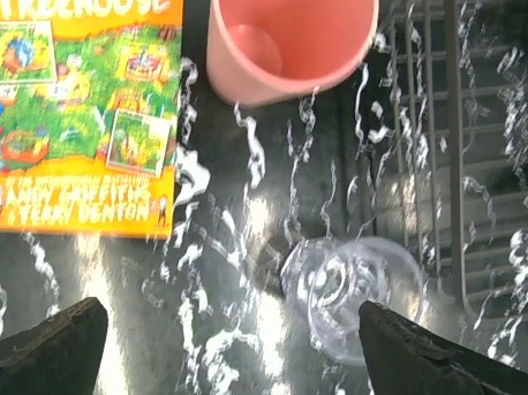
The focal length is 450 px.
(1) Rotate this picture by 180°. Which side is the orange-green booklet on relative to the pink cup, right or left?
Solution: Right.
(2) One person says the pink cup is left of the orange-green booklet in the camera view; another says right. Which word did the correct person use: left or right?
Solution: Right.
